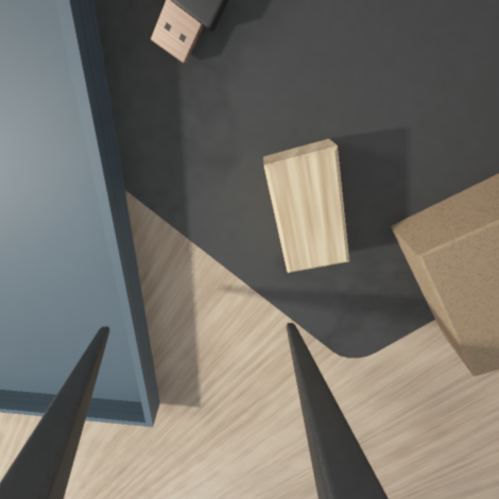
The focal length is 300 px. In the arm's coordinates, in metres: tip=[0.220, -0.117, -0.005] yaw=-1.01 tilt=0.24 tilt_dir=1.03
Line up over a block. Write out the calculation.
Block: at (308, 205)
Spot straight below the gripper: (206, 291)
Gap right in the image ≈ 0.042 m
Gap up in the image ≈ 0.054 m
Image right, in the arm's axes = (cos(yaw), sin(yaw)) = (cos(-1.01), sin(-1.01)) = (0.532, -0.847)
Image up, in the arm's axes = (-sin(yaw), cos(yaw)) = (0.847, 0.532)
Move = gap right × image right + gap up × image up = 0.042 × (0.532, -0.847) + 0.054 × (0.847, 0.532) = (0.068, -0.007) m
New position = tip + move = (0.220, -0.117) + (0.068, -0.007) = (0.288, -0.124) m
Length of the move = √(0.068² + (-0.007)²) = 0.068 m
Already lined up (within 0.02 m)? 0.068 ≥ 0.02, so no
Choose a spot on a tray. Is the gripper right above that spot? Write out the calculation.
Tray: at (5, 212)
Spot straight below the gripper: (206, 291)
Gap right in the image ≈ -0.090 m
Gap up in the image ≈ 0.043 m
Image right, in the arm's axes = (cos(yaw), sin(yaw)) = (cos(-1.01), sin(-1.01)) = (0.532, -0.847)
Image up, in the arm's axes = (-sin(yaw), cos(yaw)) = (0.847, 0.532)
Move = gap right × image right + gap up × image up = -0.090 × (0.532, -0.847) + 0.043 × (0.847, 0.532) = (-0.011, 0.099) m
New position = tip + move = (0.220, -0.117) + (-0.011, 0.099) = (0.209, -0.018) m
Length of the move = √((-0.011)² + 0.099²) = 0.100 m
Lined up (within 0.02 m)? 0.100 ≥ 0.02, so no
